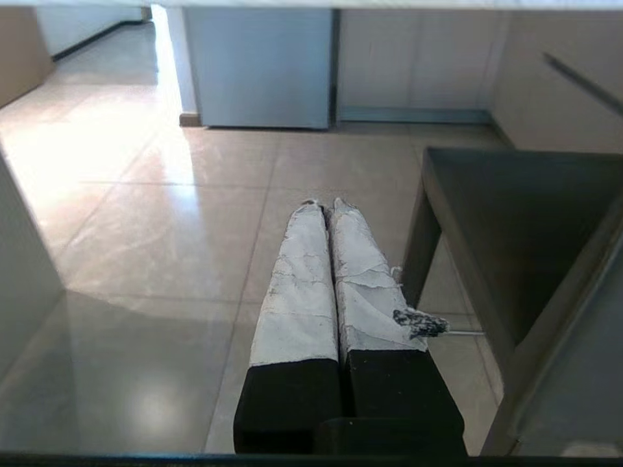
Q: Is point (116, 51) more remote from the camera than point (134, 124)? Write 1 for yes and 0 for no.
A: 1
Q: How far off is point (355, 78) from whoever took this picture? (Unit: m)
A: 2.02 m.
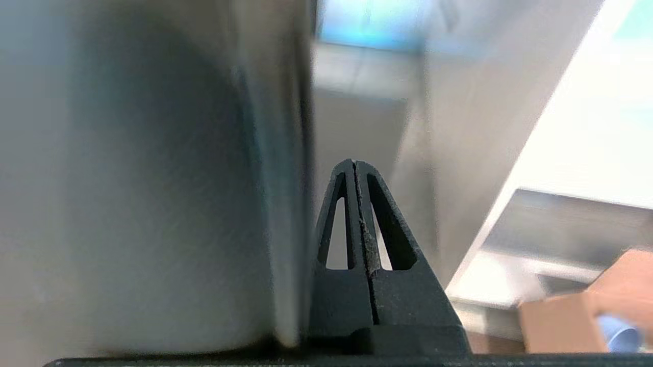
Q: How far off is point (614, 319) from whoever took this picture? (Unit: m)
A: 0.61 m.
